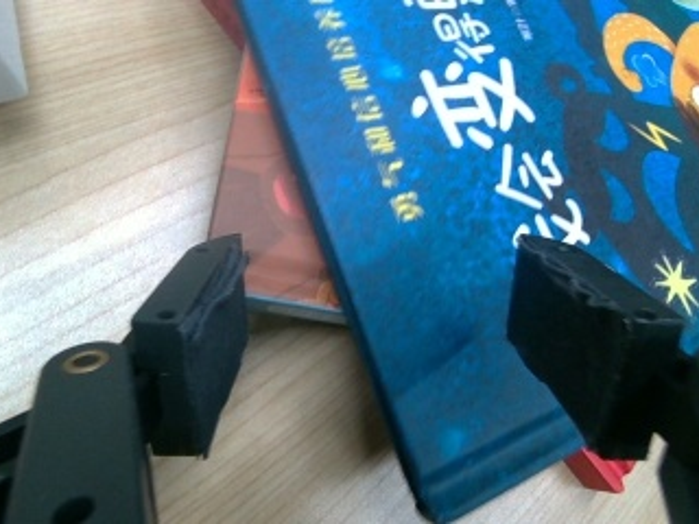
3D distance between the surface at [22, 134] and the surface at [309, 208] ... 3 inches
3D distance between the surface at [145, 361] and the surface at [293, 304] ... 2 inches
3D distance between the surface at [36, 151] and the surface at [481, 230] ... 4 inches
